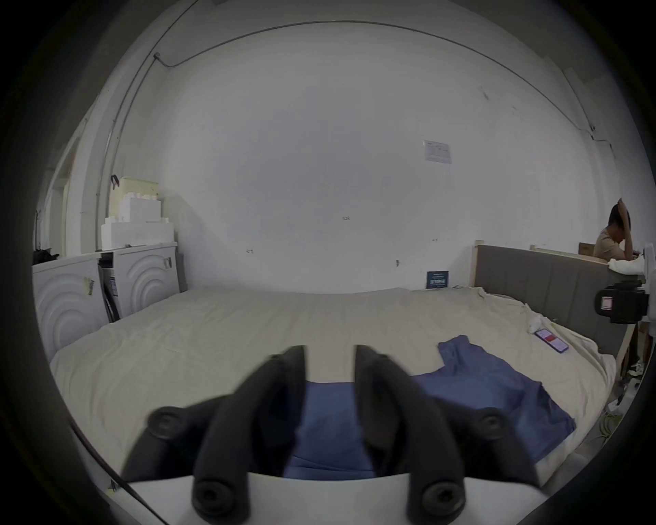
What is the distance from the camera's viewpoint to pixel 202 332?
59.5 centimetres

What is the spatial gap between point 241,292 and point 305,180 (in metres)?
0.822

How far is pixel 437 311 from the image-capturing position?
0.789 meters

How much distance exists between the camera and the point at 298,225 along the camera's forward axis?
1204mm

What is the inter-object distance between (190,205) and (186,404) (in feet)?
4.685

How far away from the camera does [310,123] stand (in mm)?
1099

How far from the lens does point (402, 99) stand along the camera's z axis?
102.9 cm

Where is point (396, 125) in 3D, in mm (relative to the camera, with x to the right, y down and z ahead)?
(473, -951, 1070)

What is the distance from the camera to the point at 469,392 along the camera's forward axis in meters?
0.304

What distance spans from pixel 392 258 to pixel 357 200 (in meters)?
0.431

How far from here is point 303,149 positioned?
1.131 meters

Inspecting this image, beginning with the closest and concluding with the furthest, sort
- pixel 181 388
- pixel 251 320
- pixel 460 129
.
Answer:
pixel 181 388 < pixel 251 320 < pixel 460 129

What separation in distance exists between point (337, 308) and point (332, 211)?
1.994ft

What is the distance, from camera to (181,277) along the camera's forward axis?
1.246m

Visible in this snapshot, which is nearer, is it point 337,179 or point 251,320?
point 251,320

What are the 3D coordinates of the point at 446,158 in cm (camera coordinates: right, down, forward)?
(83.8, -74.3, 108.3)

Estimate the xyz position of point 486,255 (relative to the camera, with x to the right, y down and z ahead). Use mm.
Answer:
(1006, -49, 969)

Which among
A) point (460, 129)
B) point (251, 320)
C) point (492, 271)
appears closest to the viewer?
point (251, 320)

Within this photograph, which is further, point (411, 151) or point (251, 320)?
point (411, 151)

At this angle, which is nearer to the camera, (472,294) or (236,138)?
(472,294)

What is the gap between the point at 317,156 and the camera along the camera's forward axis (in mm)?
1135

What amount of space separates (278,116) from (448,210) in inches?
53.95

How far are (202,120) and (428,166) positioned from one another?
1828 millimetres
